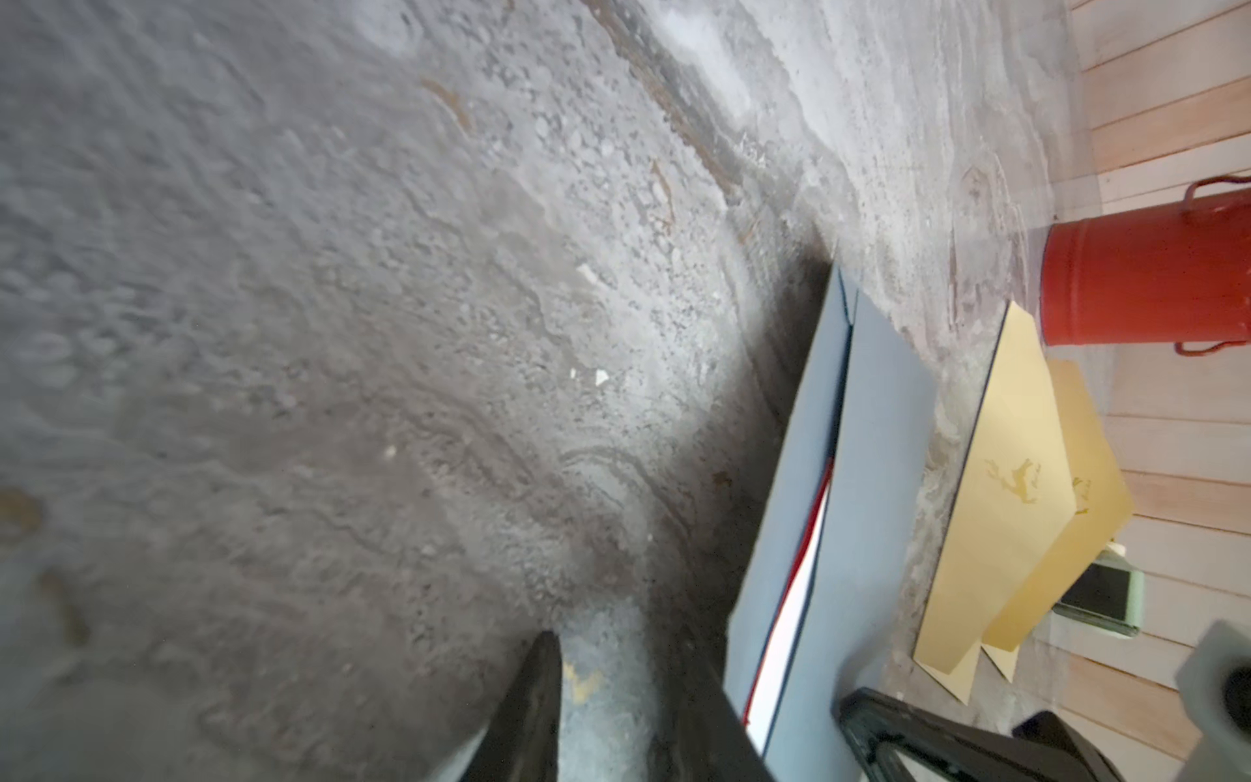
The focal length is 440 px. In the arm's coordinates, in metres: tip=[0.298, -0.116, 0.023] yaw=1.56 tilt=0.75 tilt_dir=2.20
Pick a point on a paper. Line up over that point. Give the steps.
Paper: at (1014, 509)
Spot straight below the gripper: (591, 628)
Offset right in the image ≈ 0.264 m
Offset up in the image ≈ -0.013 m, after correcting for the viewing angle (in raw pixels, the point is above the landing spot)
Image right, in the arm's axes = (cos(yaw), sin(yaw)) = (cos(1.56), sin(1.56)) = (0.011, 1.000)
Image up, in the arm's axes = (-sin(yaw), cos(yaw)) = (-1.000, 0.011)
Move = offset right × image right + offset up × image up = 0.264 × (0.011, 1.000) + (-0.013) × (-1.000, 0.011) = (0.016, 0.264) m
Target = tip + move = (0.298, -0.116) + (0.016, 0.264) = (0.314, 0.148) m
Length of the move = √(0.016² + 0.264²) = 0.264 m
Lined up already (within 0.02 m)? 0.264 ≥ 0.02, so no
